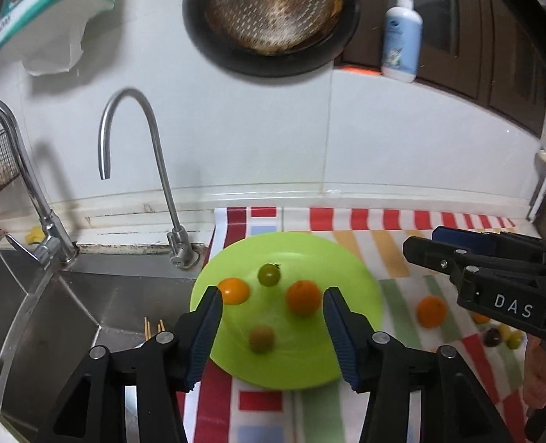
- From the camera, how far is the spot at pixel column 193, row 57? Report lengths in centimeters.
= 26.0
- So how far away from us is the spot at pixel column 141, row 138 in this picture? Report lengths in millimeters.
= 325
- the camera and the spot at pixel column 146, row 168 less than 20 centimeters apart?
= no
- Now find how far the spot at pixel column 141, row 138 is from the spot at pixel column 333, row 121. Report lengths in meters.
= 0.298
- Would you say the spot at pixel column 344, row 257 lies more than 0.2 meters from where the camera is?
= yes
